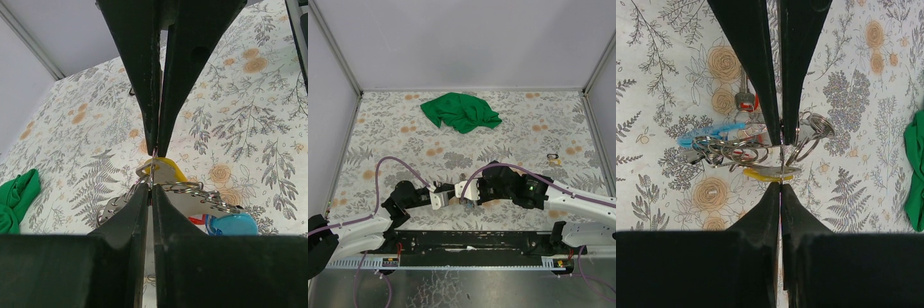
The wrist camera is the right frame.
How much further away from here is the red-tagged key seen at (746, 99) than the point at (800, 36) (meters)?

by 0.197m

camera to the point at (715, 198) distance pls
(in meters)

About 0.291m.

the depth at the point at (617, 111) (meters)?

About 0.239m.

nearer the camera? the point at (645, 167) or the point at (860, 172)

It looks like the point at (645, 167) is nearer.

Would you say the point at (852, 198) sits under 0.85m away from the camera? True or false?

true

